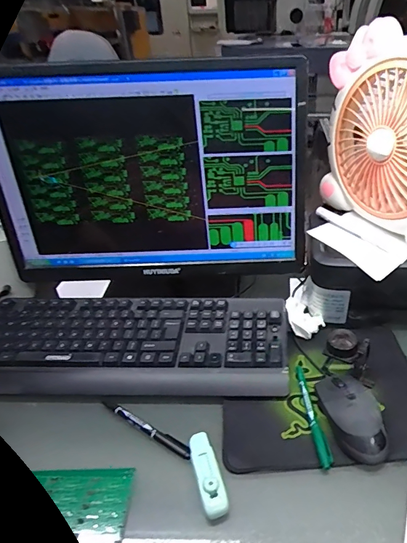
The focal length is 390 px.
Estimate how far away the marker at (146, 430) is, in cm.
45.6
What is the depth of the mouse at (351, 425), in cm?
45.3
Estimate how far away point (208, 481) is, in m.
0.399
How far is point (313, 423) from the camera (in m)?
0.469
